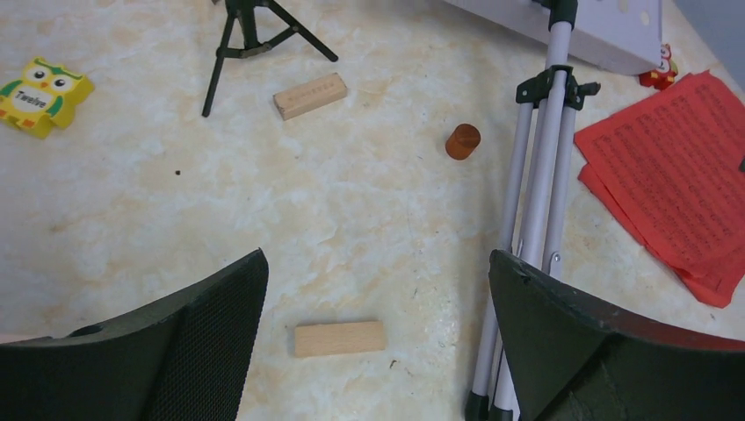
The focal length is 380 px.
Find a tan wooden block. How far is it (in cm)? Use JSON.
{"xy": [311, 96], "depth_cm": 39.5}
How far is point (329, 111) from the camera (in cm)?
40.9
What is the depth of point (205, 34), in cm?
41.4
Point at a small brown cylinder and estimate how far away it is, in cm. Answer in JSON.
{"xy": [464, 140], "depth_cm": 39.3}
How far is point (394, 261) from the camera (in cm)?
36.5
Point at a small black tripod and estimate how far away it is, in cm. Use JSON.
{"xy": [244, 17], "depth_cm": 36.1}
